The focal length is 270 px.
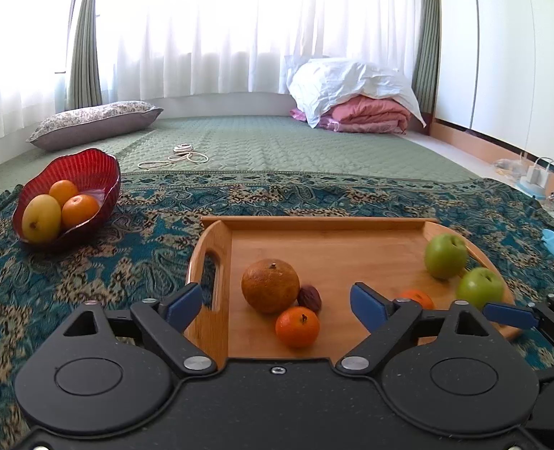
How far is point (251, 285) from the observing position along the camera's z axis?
22.5 cm

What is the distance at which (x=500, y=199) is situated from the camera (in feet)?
1.888

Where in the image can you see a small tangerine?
[297,326]

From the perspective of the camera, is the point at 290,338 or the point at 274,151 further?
the point at 274,151

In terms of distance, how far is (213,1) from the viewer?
1124mm

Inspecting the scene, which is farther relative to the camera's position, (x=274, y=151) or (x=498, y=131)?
(x=498, y=131)

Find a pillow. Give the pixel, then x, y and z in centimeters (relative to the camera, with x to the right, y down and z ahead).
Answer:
(96, 119), at (-80.7, -46.5, 93.1)

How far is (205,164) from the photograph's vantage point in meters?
0.630

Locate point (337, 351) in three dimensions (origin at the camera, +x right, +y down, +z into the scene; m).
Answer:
(0.051, 0.109, 0.208)

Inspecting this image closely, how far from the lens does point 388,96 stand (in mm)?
1223

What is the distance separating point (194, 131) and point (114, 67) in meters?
0.868

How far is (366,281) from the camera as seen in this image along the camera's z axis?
287mm

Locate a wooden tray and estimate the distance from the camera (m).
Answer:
(315, 222), 0.373 m

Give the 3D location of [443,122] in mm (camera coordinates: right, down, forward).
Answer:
(1081, -662, 1401)

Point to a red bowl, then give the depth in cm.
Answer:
(88, 170), 40.0 cm

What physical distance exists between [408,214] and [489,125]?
1.121 m

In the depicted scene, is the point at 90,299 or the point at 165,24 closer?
the point at 90,299

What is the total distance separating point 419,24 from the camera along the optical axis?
4.141 feet

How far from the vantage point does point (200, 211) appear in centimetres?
41.6

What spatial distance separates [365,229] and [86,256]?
399mm

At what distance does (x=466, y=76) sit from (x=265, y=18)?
122.0cm

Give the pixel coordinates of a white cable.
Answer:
[179, 157]

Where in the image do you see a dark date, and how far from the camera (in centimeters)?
(310, 298), 23.9 centimeters
